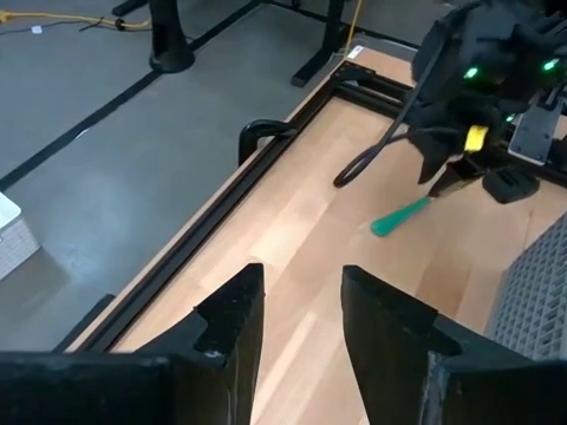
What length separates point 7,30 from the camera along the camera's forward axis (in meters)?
2.239

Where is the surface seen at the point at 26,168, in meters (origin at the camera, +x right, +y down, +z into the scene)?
(-1.126, -0.195, 1.588)

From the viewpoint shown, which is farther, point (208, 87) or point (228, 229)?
point (208, 87)

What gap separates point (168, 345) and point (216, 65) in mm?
2309

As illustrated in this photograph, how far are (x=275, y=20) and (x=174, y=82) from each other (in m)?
0.918

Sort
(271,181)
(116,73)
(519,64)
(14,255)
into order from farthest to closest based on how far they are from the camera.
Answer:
(116,73)
(14,255)
(271,181)
(519,64)

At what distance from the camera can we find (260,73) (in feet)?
7.041

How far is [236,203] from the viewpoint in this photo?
1.636 feet

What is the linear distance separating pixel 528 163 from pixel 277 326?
0.439 metres

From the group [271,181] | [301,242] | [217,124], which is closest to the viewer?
[301,242]

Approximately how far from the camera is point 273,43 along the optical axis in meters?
2.362

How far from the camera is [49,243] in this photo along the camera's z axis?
1377 millimetres

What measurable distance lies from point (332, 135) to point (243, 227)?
222mm

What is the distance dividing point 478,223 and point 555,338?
0.817 feet

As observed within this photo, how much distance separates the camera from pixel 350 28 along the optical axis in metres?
2.203

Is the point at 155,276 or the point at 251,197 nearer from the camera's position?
the point at 155,276

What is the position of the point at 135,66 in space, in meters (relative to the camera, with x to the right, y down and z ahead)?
(-0.840, -0.825, 2.104)

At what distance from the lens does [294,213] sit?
1.646 feet

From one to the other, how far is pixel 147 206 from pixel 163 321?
3.965ft

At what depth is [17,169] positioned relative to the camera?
1.576m

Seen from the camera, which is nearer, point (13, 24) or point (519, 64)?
point (519, 64)

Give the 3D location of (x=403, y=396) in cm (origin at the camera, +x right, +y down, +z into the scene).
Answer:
(2.1, 3.2, 6.8)

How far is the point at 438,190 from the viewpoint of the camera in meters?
0.498
